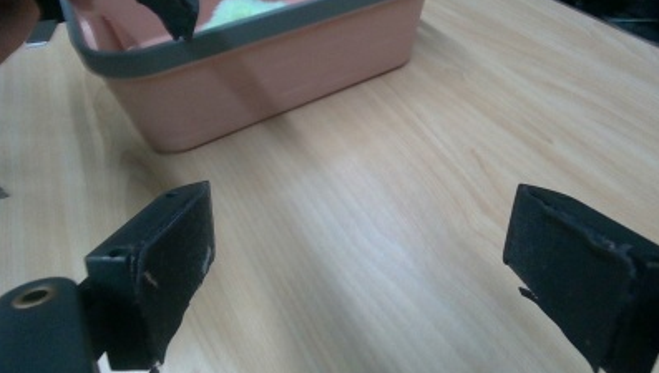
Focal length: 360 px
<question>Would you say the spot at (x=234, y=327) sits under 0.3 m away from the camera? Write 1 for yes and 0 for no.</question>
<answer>1</answer>
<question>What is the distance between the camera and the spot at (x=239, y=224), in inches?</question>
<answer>The spot at (x=239, y=224) is at a depth of 9.1 in.</answer>
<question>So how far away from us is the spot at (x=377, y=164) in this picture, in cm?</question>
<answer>The spot at (x=377, y=164) has a depth from the camera of 26.1 cm.</answer>
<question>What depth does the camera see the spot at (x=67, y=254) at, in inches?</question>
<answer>From the lens, the spot at (x=67, y=254) is about 8.6 in away.</answer>
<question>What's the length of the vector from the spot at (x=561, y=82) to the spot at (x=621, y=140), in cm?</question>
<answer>The distance from the spot at (x=561, y=82) to the spot at (x=621, y=140) is 7.4 cm.</answer>
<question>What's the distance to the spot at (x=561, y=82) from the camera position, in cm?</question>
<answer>The spot at (x=561, y=82) has a depth from the camera of 31.9 cm.</answer>
